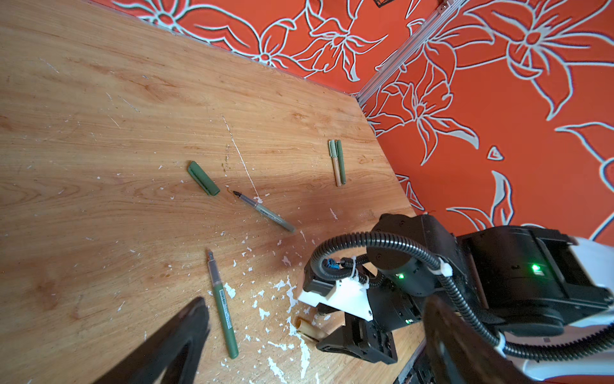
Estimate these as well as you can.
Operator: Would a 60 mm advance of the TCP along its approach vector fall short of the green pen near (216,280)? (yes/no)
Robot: yes
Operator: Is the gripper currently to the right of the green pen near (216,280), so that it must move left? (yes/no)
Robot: yes
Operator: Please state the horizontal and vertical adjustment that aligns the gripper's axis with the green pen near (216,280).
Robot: left: 120 mm, down: 137 mm
